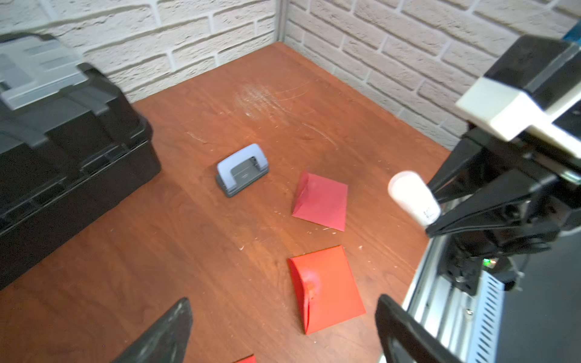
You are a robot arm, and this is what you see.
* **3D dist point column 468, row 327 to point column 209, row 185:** 533 mm
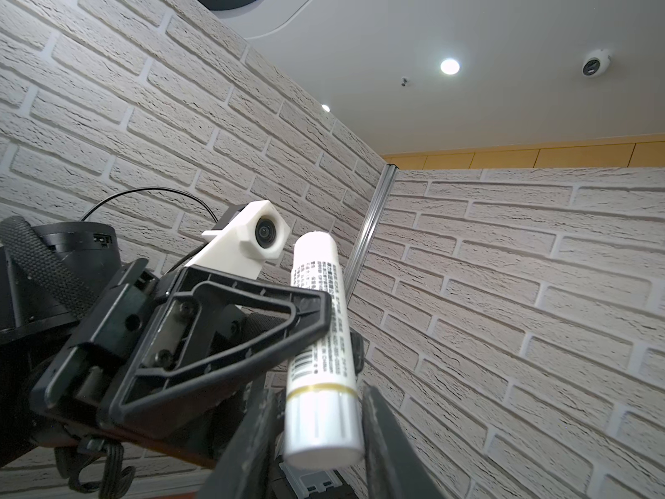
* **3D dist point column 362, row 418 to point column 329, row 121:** 804 mm
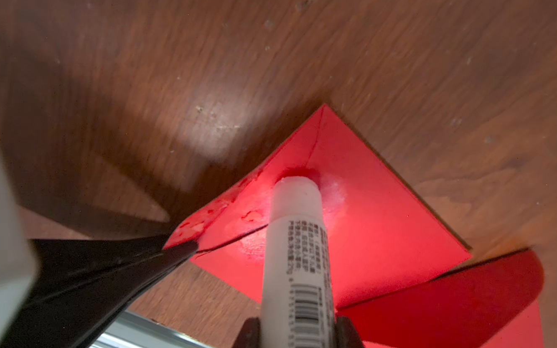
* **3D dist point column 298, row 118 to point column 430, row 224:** 85 mm
